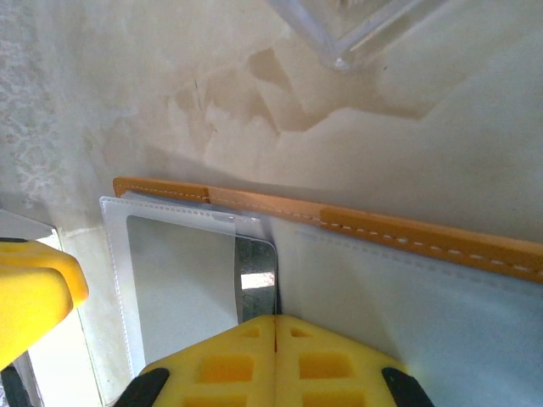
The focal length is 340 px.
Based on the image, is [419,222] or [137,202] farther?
[137,202]

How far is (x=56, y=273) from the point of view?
98mm

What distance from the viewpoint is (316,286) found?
0.08 m

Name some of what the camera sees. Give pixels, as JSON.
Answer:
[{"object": "clear pocket", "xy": [178, 280]}]

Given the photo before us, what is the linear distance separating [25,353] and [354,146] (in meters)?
0.31

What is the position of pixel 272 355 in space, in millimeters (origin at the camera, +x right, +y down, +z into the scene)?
(0, 30, 68)

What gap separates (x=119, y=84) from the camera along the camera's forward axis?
0.14 m

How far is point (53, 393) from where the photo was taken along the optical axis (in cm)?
26.6

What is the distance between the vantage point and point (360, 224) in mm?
70

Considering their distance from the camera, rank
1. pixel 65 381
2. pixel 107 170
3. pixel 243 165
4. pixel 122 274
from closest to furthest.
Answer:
pixel 243 165
pixel 122 274
pixel 107 170
pixel 65 381

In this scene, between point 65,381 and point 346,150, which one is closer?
point 346,150

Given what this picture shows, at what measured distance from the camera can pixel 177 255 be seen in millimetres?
113

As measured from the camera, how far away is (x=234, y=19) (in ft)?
0.28

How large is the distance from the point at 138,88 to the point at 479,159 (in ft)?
0.38

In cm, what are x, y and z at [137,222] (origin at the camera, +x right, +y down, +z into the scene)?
(-4.9, 0.6, 12.2)

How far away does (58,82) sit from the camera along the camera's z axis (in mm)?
184

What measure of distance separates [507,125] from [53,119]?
0.23 m

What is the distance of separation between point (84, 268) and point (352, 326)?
21.9 cm
